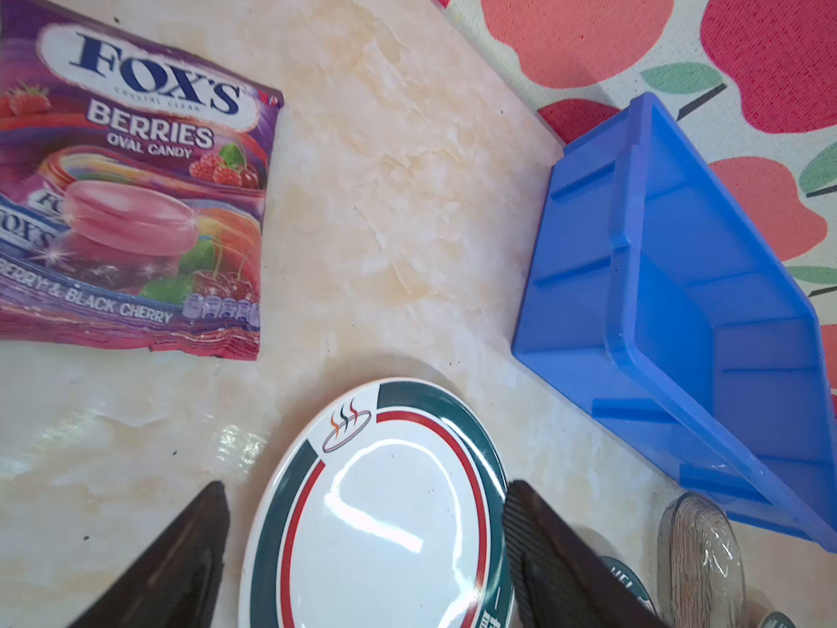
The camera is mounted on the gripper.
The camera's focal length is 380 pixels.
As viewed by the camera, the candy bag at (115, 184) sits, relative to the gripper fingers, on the left.
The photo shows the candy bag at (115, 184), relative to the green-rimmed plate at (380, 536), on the left.
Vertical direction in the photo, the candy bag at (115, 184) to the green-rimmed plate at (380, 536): down.
